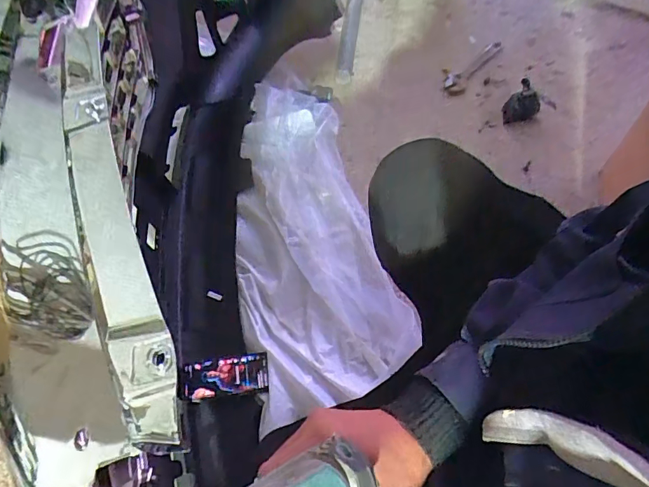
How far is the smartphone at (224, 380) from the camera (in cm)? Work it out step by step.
Opposite edges: (180, 384), (267, 371)
Physical size across the line of sight ≈ 15.9 cm
Apparent size = √((267 − 180)² + (384 − 371)²) = 88 px
Focal length ≈ 460 px
Distance from the camera = focal length × physical size ÷ apparent size = 460 × 15.9 ÷ 88 = 83.1 cm
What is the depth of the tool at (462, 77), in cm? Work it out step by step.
Opposite edges: (443, 81), (501, 49)
Physical size across the line of sight ≈ 18.9 cm
Apparent size = √((501 − 443)² + (81 − 49)²) = 66 px
Distance from the camera = focal length × physical size ÷ apparent size = 460 × 18.9 ÷ 66 = 131.7 cm
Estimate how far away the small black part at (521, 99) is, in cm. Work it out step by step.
Opposite edges: (532, 87), (504, 125)
Physical size across the line of sight ≈ 12.1 cm
Apparent size = √((532 − 504)² + (125 − 87)²) = 47 px
Distance from the camera = focal length × physical size ÷ apparent size = 460 × 12.1 ÷ 47 = 118.4 cm
